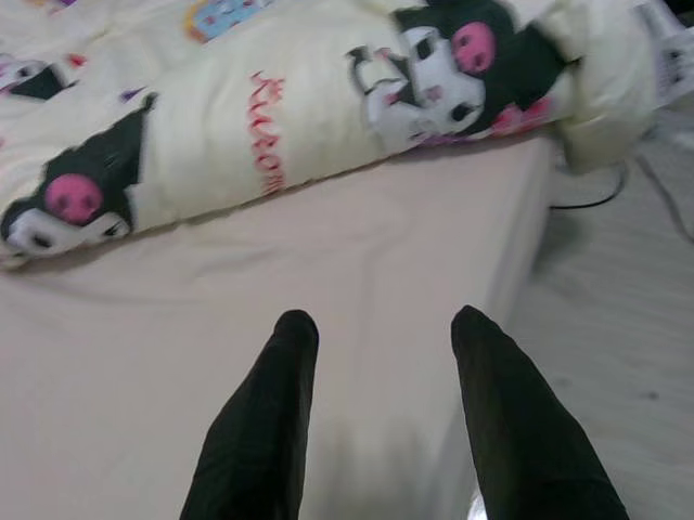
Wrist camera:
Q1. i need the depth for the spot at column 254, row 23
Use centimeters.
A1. ~49.6 cm.

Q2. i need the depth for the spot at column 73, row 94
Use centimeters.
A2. ~55.9 cm.

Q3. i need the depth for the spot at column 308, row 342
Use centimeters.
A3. ~9.4 cm.

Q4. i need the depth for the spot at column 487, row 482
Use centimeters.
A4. ~7.3 cm.

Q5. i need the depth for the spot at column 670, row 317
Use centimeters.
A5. ~82.1 cm.

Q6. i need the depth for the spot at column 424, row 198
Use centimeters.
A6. ~44.6 cm.

